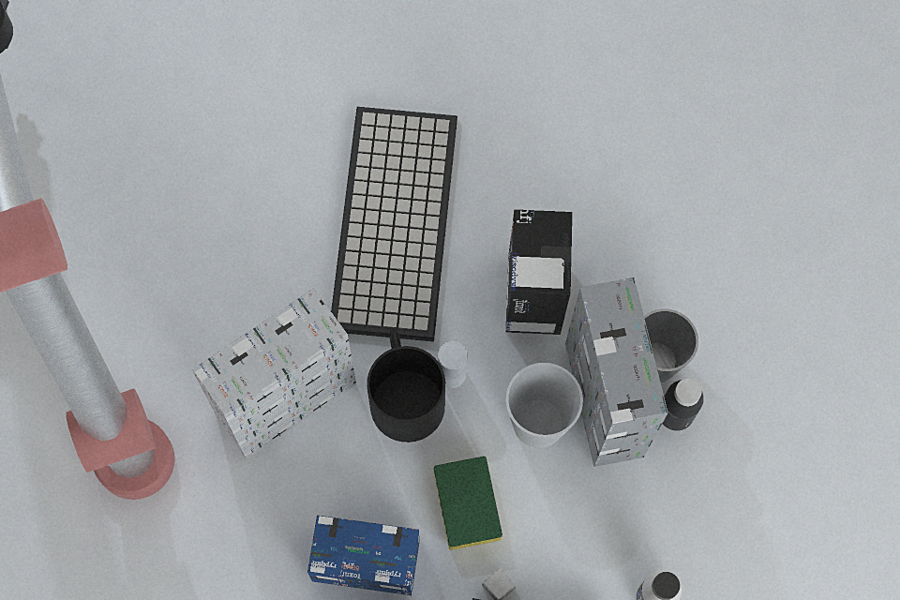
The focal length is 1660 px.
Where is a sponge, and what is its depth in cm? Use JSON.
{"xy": [467, 502], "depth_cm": 195.2}
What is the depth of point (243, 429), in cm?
187.8
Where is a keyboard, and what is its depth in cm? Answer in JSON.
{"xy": [394, 223], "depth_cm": 207.6}
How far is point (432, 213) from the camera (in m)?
2.077
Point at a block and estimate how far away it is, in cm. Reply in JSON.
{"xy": [499, 585], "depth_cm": 192.7}
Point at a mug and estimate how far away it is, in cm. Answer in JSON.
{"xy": [406, 392], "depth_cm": 201.9}
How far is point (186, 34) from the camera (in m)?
2.170
